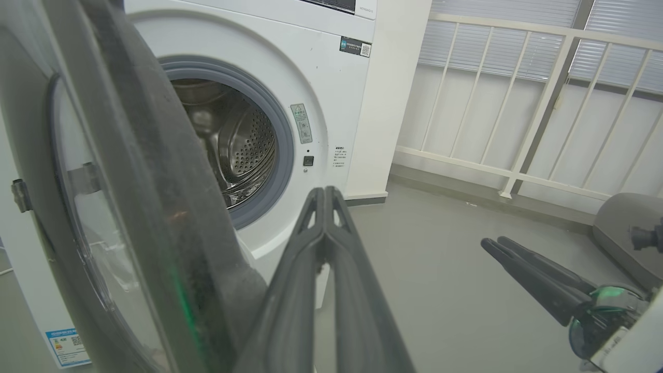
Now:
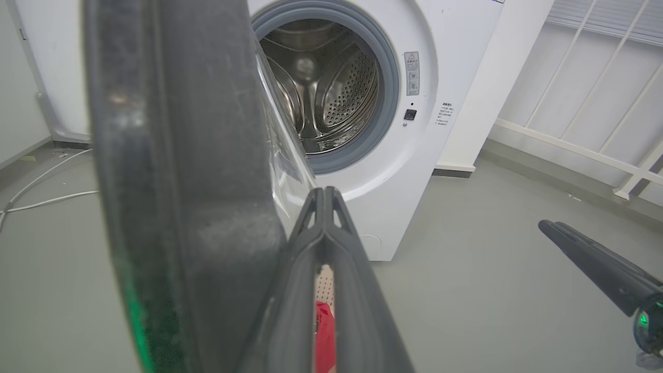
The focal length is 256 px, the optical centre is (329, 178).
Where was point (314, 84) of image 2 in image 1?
[214, 135]
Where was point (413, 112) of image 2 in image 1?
[311, 158]
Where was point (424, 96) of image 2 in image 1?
[318, 142]
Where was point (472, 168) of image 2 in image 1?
[385, 193]
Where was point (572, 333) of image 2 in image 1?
[494, 331]
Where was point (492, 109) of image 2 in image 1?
[391, 140]
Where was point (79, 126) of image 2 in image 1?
out of view
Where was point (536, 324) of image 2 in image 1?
[463, 331]
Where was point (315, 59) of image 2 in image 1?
[212, 111]
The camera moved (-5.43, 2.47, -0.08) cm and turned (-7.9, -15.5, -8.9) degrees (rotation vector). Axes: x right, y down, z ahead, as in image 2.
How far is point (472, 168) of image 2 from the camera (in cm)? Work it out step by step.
In image 1: (385, 193)
Lens distortion: small
Without the rotation = (385, 193) rotated by (7.9, 15.5, 8.9) degrees = (463, 172)
Shift in x = 463 - 472 = -9 px, too small to triangulate
Depth by eye ~ 135.5 cm
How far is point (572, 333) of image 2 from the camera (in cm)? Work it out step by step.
In image 1: (494, 331)
Lens distortion: too large to triangulate
Depth by eye ~ 69.0 cm
